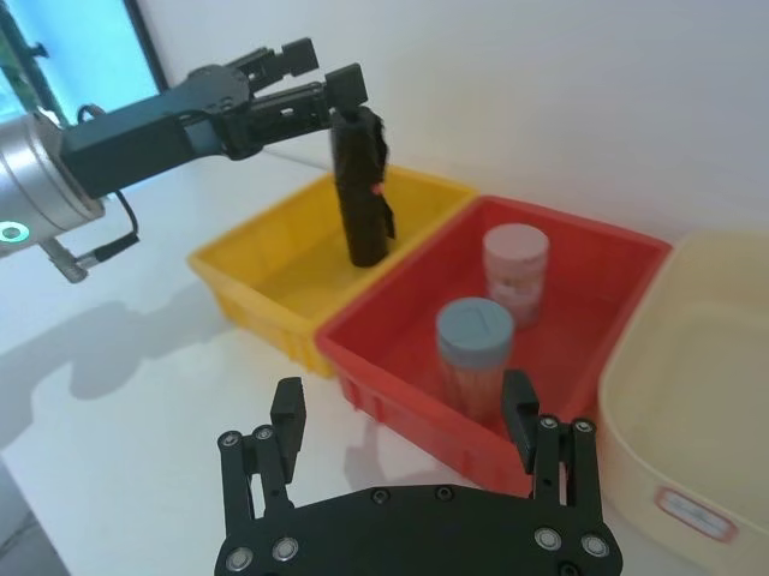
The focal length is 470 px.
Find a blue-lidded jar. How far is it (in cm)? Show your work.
Pixel: (476, 329)
Endpoints: (441, 359), (507, 359)
Span in pixels = 507 - 441 = 66 px
True span ~ 4.2 cm
Distance from the camera = focal length * true span / span in pixels = 470 * 4.2 / 66 = 29.9 cm
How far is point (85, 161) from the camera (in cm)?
24.3
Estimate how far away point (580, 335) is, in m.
0.396
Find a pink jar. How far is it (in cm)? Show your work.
Pixel: (513, 246)
Endpoints: (516, 223), (516, 324)
Span in pixels = 324 - 223 = 101 px
True span ~ 8.4 cm
Distance from the camera = focal length * true span / span in pixels = 470 * 8.4 / 101 = 39.1 cm
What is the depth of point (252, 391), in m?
0.392
